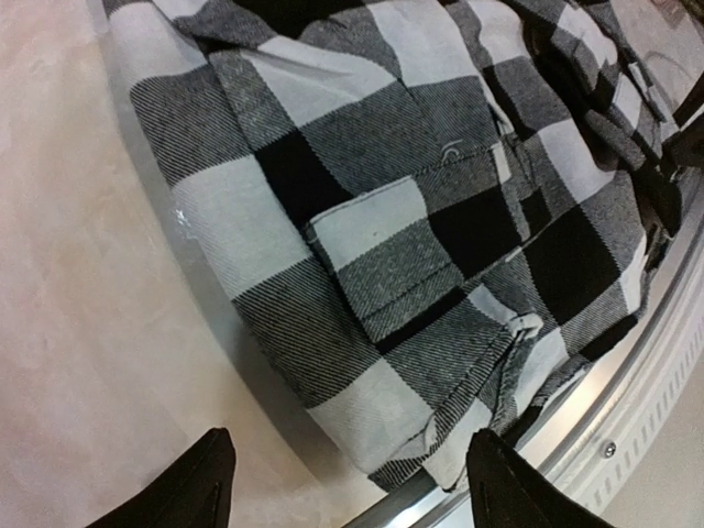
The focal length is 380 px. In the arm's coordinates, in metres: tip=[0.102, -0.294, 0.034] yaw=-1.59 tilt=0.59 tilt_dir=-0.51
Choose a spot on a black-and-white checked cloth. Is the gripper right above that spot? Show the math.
Black-and-white checked cloth: at (409, 206)
Going straight down, the gripper lands at: (339, 438)
Gap right in the picture ≈ 0.025 m
Gap up in the picture ≈ 0.072 m
Picture right, in the arm's axes = (cos(yaw), sin(yaw)) = (cos(-1.59), sin(-1.59)) = (-0.019, -1.000)
Picture up, in the arm's axes = (-sin(yaw), cos(yaw)) = (1.000, -0.019)
Move = gap right * picture right + gap up * picture up = 0.025 * (-0.019, -1.000) + 0.072 * (1.000, -0.019) = (0.072, -0.026) m
New position = tip + move = (0.102, -0.294) + (0.072, -0.026) = (0.174, -0.320) m
Length of the move = sqrt(0.072^2 + (-0.026)^2) = 0.077 m
Lined up (within 0.02 m)? 0.077 >= 0.02, so no
